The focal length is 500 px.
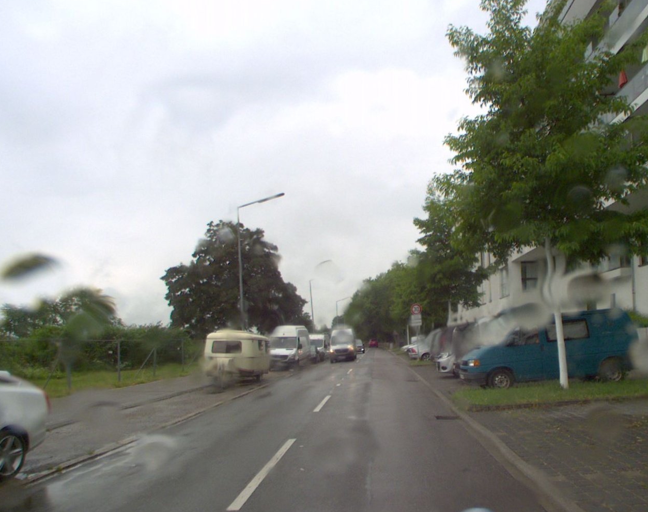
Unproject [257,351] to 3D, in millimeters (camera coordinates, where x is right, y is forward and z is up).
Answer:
(-2675, 20572, -3886)

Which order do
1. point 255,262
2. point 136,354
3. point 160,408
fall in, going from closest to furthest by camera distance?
point 160,408 → point 136,354 → point 255,262

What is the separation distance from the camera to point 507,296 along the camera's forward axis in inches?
1426

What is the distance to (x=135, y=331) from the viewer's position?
38.3 metres

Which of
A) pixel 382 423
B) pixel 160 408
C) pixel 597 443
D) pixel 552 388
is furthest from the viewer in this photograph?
pixel 160 408

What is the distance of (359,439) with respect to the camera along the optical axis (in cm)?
710

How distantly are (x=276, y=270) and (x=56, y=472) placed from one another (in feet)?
185

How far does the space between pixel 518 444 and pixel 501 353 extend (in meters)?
6.47

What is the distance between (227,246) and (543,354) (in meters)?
56.0

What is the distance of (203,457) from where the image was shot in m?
6.50

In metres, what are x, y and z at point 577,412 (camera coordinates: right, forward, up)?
(4.54, 8.25, -2.71)

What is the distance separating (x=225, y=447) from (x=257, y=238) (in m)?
61.4

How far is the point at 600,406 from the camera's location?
856 centimetres

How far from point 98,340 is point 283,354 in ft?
44.6

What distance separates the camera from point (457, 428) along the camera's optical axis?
7.78 metres

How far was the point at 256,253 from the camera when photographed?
210ft

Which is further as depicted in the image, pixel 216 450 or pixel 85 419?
pixel 85 419

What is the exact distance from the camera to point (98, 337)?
113 ft

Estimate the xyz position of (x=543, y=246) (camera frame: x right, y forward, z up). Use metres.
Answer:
(5.13, 11.39, 0.22)

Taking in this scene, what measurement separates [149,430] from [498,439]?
271 inches

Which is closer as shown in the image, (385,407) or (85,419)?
(385,407)

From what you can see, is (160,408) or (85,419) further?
(160,408)

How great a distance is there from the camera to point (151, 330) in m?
41.5
